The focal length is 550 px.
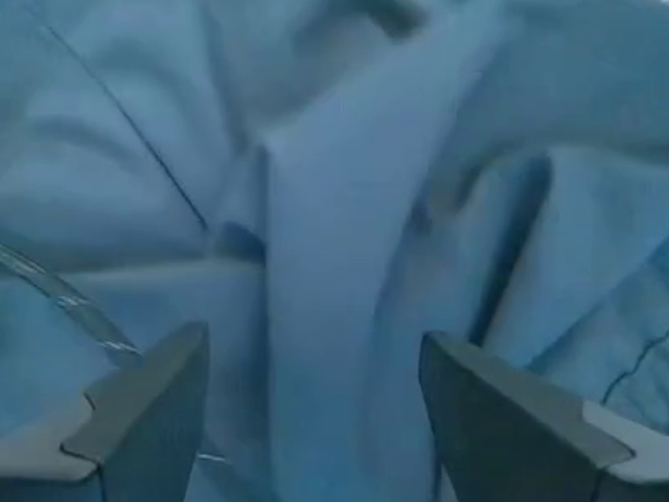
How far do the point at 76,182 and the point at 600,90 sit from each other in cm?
19.3

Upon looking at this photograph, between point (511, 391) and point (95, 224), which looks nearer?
point (511, 391)

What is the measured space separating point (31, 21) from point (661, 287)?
0.25m

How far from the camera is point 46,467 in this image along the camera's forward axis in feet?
0.17

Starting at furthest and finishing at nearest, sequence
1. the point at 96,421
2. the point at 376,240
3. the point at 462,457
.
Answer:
1. the point at 376,240
2. the point at 462,457
3. the point at 96,421

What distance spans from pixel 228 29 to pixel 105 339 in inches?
4.85

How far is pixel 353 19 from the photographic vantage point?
21.5 centimetres

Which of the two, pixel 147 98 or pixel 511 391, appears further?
pixel 147 98

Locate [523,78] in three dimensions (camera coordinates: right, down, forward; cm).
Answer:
(6.8, -6.3, 21.1)

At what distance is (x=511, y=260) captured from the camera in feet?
0.65

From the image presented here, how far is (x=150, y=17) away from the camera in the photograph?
0.20m

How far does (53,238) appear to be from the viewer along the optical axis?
174mm

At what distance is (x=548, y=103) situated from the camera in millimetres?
213

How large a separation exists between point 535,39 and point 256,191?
4.63 inches

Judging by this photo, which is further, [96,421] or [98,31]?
[98,31]

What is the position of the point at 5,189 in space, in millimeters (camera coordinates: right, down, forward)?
(-110, -21, 171)

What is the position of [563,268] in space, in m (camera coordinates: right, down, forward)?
(0.075, 0.006, 0.192)

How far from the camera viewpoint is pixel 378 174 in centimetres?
17.8

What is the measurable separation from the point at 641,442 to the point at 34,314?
0.544 feet

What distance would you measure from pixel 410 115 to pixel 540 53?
2.51 inches

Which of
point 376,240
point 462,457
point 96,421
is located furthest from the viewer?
point 376,240

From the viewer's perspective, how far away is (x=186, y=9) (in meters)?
0.20

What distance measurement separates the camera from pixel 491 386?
0.265 ft
